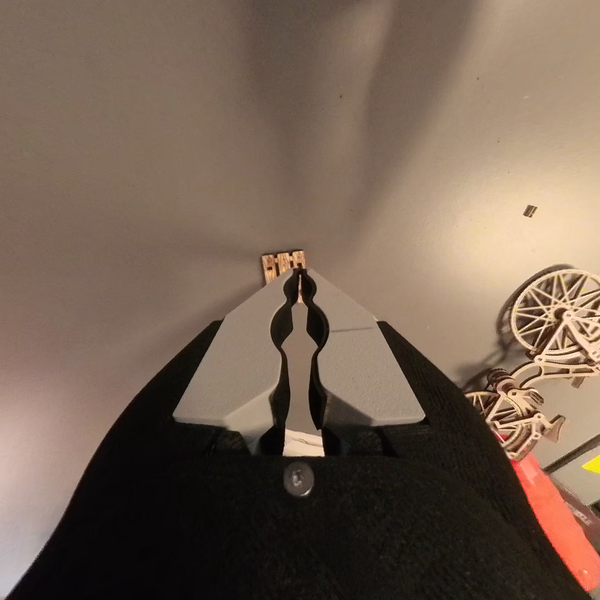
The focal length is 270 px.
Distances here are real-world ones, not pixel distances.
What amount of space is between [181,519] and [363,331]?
0.220 ft

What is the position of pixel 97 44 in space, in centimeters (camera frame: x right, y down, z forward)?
(-8.4, -10.6, 10.8)

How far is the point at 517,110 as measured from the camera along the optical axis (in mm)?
139

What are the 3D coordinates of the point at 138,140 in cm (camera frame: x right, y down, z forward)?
(-7.7, -7.7, 12.5)

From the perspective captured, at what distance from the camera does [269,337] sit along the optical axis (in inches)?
3.52

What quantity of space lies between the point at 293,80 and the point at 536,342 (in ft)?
0.841

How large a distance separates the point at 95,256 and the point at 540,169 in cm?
26.2

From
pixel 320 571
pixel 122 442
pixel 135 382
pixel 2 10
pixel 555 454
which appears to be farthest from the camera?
pixel 555 454

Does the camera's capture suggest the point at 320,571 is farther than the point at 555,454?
No

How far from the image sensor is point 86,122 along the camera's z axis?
4.72 inches

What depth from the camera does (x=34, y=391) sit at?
7.24 inches

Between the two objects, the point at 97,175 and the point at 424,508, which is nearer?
the point at 424,508

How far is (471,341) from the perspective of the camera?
213 mm

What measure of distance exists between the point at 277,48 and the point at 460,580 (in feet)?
0.573

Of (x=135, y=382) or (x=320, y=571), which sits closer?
(x=320, y=571)

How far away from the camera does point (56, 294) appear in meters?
0.155

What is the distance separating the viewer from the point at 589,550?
206mm

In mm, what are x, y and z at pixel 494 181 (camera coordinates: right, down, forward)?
(115, -71, 155)

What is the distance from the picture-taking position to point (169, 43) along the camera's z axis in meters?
0.111

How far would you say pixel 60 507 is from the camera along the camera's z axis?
9.63 inches

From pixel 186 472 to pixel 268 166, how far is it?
0.134m

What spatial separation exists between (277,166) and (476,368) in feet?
0.745

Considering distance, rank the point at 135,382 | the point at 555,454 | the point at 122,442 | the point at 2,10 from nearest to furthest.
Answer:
the point at 122,442 → the point at 2,10 → the point at 135,382 → the point at 555,454
